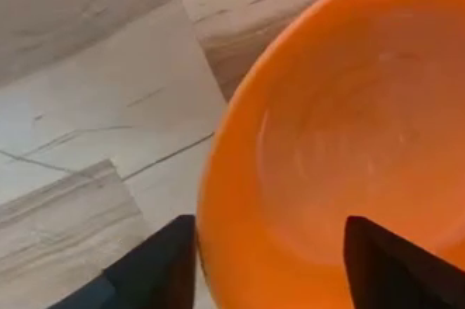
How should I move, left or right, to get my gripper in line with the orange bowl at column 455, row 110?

Right, no doubt.

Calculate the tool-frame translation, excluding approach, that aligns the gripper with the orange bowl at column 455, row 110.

The gripper should go 2.2 inches to the right and 0.9 inches up.

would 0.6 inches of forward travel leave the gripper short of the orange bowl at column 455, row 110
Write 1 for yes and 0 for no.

1

